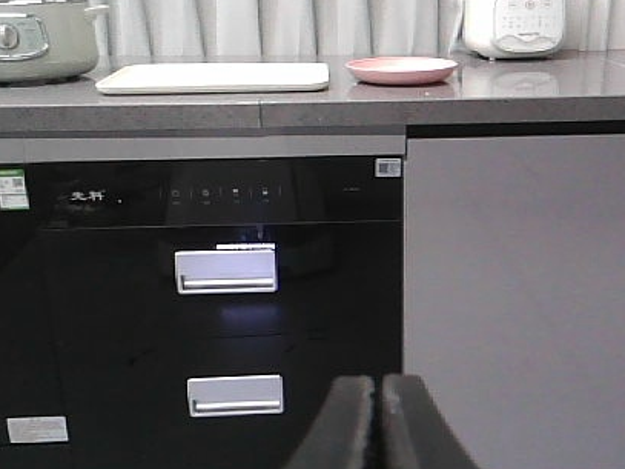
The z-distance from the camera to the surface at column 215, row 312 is 4.3 feet.
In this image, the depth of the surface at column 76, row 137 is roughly 4.0 feet.
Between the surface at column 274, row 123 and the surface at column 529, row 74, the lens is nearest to the surface at column 274, row 123.
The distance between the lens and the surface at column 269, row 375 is 4.4 feet.
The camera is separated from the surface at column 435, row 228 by 4.1 feet.
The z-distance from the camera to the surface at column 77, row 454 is 4.6 feet.
